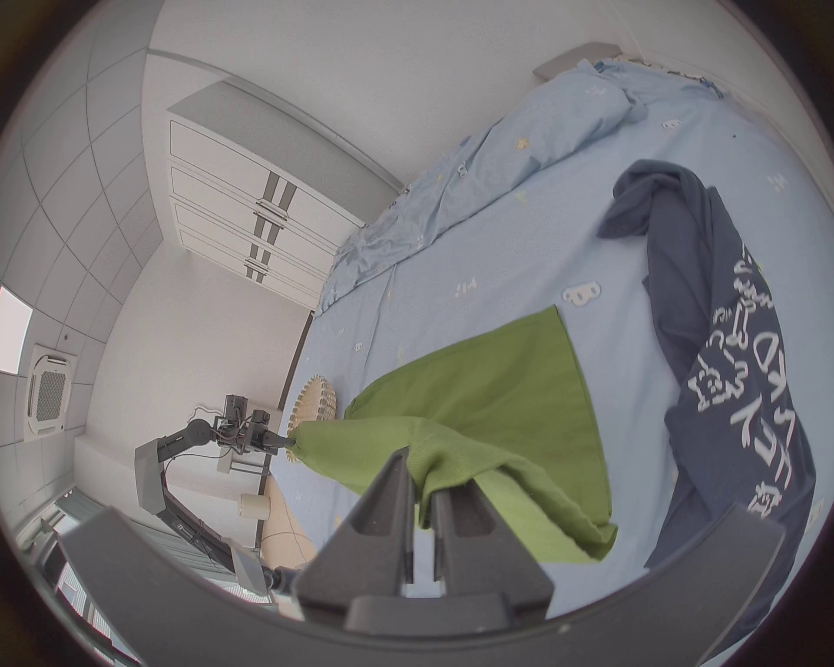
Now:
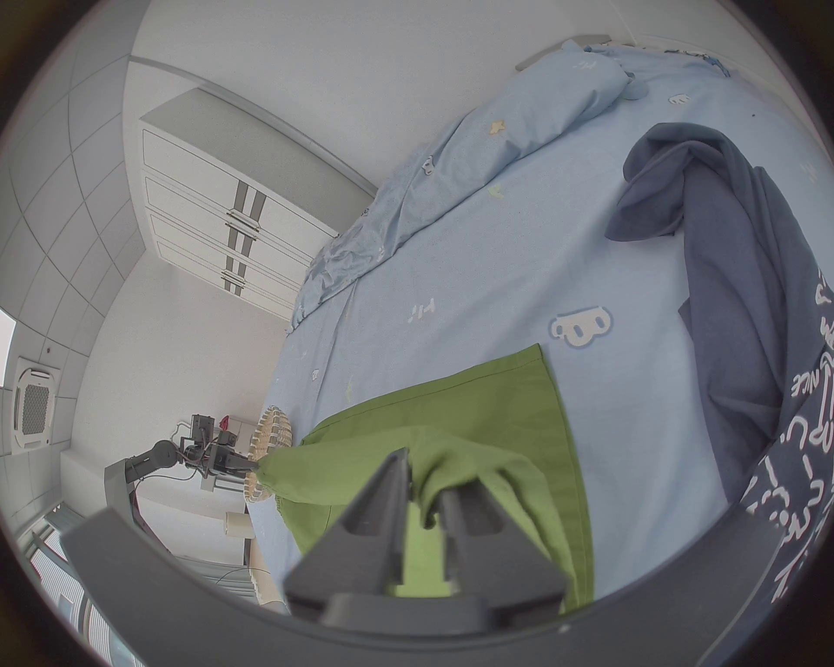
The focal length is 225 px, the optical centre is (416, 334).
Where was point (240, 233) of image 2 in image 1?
[267, 222]
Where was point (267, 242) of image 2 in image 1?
[294, 231]
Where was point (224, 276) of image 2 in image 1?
[247, 263]
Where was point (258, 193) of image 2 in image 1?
[289, 184]
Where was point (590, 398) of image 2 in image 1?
[587, 335]
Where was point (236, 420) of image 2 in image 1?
[254, 404]
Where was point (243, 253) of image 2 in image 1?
[269, 241]
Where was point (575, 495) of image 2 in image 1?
[583, 392]
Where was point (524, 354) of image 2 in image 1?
[545, 312]
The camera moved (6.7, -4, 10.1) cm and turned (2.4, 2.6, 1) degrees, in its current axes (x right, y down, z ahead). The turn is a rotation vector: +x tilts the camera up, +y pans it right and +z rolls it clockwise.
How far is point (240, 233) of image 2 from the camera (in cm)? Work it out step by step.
Match in image 1: (267, 222)
Lens distortion: too large to triangulate
Estimated depth ~ 120.0 cm
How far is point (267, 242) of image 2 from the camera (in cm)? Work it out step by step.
Match in image 1: (294, 231)
Lens distortion: too large to triangulate
Estimated depth ~ 127.4 cm
